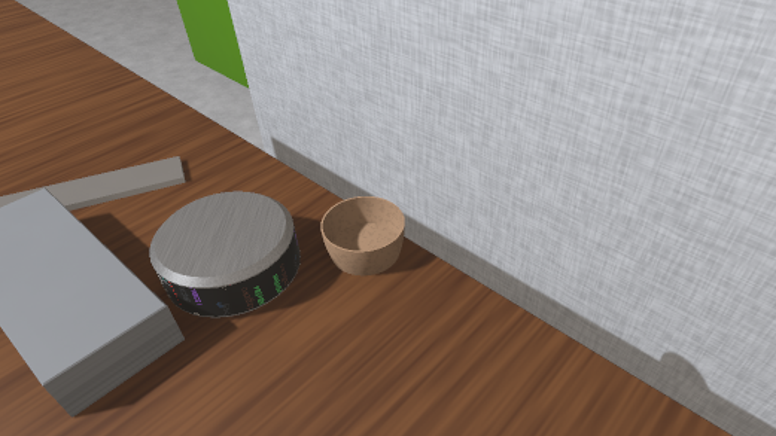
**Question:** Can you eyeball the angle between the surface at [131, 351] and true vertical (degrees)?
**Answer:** 0

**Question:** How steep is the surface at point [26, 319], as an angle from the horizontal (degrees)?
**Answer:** 0

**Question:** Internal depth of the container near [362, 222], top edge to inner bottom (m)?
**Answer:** 0.021

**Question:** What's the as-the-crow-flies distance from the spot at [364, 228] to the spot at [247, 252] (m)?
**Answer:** 0.087

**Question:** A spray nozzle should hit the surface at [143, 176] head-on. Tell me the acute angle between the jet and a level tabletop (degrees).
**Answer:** 90

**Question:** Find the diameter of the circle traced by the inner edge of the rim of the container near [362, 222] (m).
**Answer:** 0.052

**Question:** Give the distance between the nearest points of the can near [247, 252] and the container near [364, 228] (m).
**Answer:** 0.016

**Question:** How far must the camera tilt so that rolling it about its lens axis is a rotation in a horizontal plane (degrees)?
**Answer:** 49

